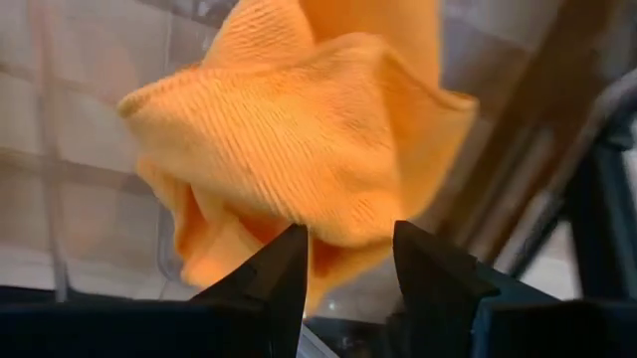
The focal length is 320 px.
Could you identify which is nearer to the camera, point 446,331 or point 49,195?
point 446,331

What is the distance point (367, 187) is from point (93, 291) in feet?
0.666

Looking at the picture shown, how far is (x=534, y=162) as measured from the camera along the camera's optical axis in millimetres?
223

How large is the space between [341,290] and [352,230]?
157 mm

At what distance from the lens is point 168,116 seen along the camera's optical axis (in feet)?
0.334

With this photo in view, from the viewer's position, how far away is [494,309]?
5.5 centimetres

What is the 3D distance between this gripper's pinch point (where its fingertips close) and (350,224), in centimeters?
0.6

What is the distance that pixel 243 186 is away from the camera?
0.104 m

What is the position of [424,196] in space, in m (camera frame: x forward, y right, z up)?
(0.153, 0.047, -0.007)

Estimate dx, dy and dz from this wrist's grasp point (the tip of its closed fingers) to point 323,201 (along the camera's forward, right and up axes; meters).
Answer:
(0.001, -0.011, 0.012)

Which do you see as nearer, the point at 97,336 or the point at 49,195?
the point at 97,336

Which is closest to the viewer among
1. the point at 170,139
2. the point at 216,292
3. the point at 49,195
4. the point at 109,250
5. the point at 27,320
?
the point at 27,320

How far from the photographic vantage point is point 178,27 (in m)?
0.152

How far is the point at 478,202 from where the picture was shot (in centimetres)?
23.7

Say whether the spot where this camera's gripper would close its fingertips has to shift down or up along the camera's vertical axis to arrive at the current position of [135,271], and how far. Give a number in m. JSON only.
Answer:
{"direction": "down", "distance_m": 0.041}

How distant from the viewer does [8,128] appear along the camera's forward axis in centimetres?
15.8

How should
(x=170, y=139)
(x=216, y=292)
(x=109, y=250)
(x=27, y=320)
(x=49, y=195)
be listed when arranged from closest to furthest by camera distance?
(x=27, y=320) → (x=216, y=292) → (x=170, y=139) → (x=49, y=195) → (x=109, y=250)

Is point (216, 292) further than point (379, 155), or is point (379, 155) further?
point (379, 155)

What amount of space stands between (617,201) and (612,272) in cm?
2.9

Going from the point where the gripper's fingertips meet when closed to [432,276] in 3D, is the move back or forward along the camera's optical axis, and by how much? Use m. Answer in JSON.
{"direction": "back", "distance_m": 0.033}

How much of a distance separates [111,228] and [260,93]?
146 mm

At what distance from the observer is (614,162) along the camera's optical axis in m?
0.138

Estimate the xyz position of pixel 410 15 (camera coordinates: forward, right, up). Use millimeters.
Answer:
(142, 38, 74)

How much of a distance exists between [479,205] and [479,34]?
0.393 feet

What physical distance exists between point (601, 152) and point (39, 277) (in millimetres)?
313

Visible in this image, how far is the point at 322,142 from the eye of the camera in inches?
4.49

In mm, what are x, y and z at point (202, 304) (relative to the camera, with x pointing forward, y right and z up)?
(35, -13, -14)
